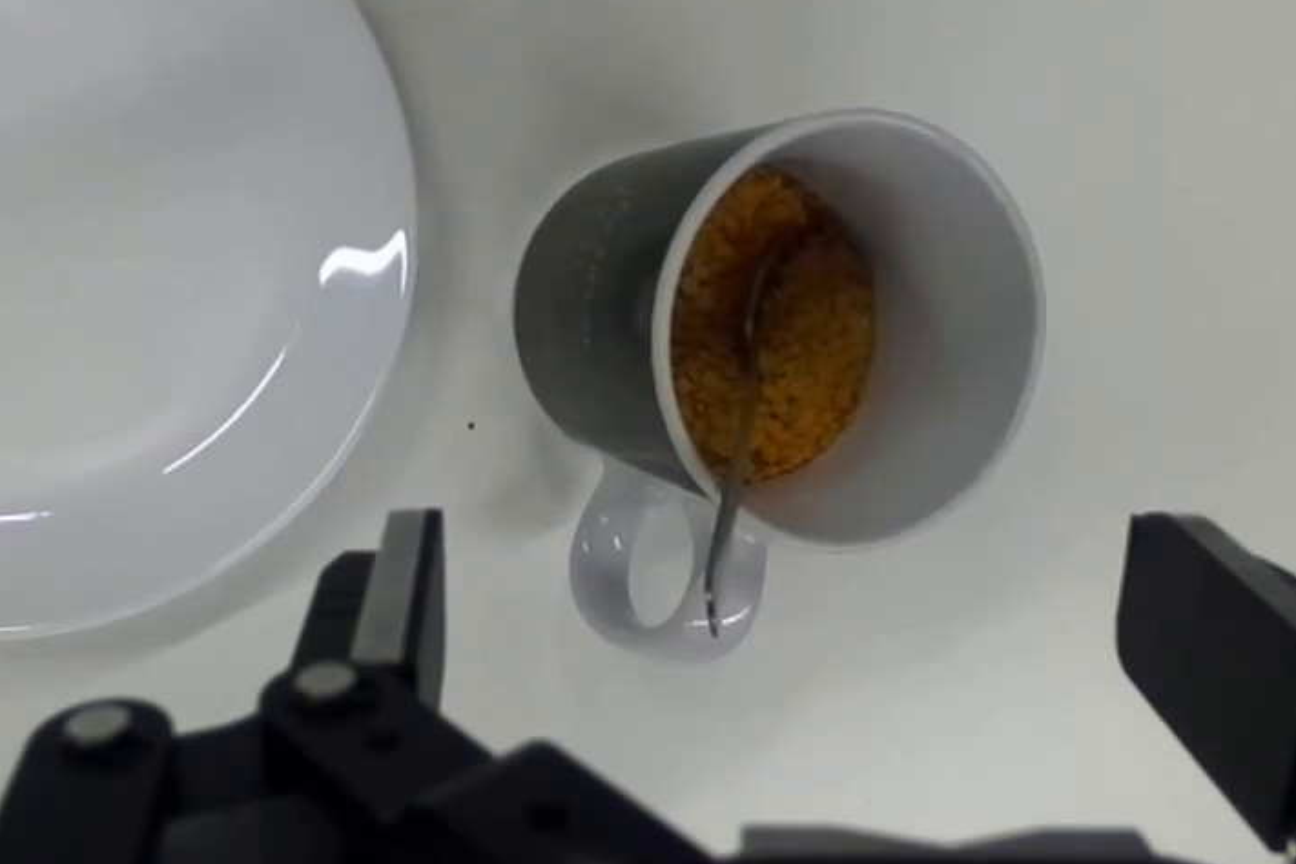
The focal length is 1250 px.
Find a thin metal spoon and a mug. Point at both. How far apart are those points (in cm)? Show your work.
Thin metal spoon: at (748, 321), depth: about 29.8 cm
Mug: at (903, 179), depth: about 27.2 cm
Gap across the image: about 4.1 cm
Depth gap = 29.8 - 27.2 = 2.6 cm
Straight-line distance = sqrt(gap across the image^2 + depth gap^2) = sqrt(4.1^2 + 2.6^2) = 4.9 cm
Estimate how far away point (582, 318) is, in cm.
28.0
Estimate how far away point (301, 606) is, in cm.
32.0
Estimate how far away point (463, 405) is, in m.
0.327
